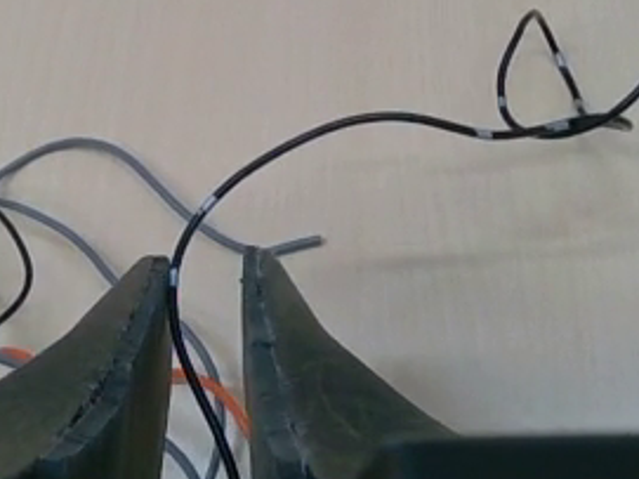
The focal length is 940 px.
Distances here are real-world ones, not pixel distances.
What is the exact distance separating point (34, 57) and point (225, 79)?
0.058m

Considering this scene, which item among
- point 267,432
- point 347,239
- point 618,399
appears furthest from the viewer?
point 347,239

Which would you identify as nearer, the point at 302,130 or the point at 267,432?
the point at 267,432

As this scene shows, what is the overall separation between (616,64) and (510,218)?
0.132ft

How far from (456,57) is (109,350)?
13.0cm

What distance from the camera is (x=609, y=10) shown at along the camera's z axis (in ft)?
0.660

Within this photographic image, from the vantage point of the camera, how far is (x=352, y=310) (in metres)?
0.193

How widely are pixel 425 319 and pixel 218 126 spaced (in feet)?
0.224

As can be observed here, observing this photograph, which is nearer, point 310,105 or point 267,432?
point 267,432

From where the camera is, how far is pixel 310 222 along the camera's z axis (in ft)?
0.663

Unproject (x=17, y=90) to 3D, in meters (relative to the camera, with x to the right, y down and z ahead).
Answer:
(-0.080, -0.039, 0.240)

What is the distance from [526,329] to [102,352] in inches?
4.03

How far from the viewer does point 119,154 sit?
0.222 m

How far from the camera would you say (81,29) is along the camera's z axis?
9.51 inches

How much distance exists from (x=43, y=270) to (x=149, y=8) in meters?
0.074

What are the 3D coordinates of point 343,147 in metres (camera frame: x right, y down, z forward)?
(0.005, -0.021, 0.206)

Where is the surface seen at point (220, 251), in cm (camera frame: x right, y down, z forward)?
(-2.2, 0.2, 20.6)

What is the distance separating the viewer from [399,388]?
0.184 meters

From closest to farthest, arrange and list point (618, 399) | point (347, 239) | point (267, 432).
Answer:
point (267, 432)
point (618, 399)
point (347, 239)

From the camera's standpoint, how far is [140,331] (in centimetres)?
10.7

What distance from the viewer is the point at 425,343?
186 mm

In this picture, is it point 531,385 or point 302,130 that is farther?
point 302,130

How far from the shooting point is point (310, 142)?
20.9cm
